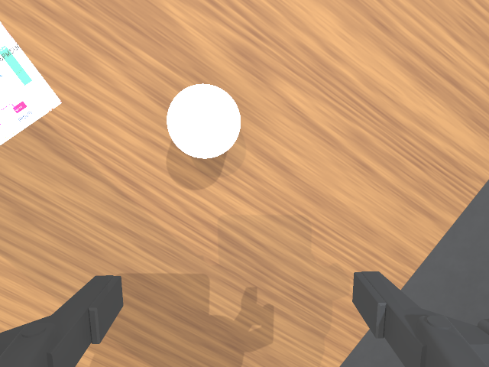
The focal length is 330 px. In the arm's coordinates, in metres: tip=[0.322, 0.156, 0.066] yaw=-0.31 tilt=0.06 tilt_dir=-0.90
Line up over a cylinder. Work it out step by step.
Cylinder: at (203, 121)
Going straight down, the gripper lands at: (227, 185)
Error right in the image ≈ -0.014 m
Error up in the image ≈ 0.049 m
Image right, in the arm's axes = (cos(yaw), sin(yaw)) = (cos(-0.31), sin(-0.31)) = (0.952, -0.305)
Image up, in the arm's axes = (-sin(yaw), cos(yaw)) = (0.305, 0.952)
Move = error right · image right + error up · image up = -0.014 · (0.952, -0.305) + 0.049 · (0.305, 0.952) = (0.002, 0.051) m
New position = tip + move = (0.322, 0.156) + (0.002, 0.051) = (0.324, 0.207) m
Distance to move = √(0.002² + 0.051²) = 0.051 m
Already lined up (within 0.02 m)? 0.051 ≥ 0.02, so no
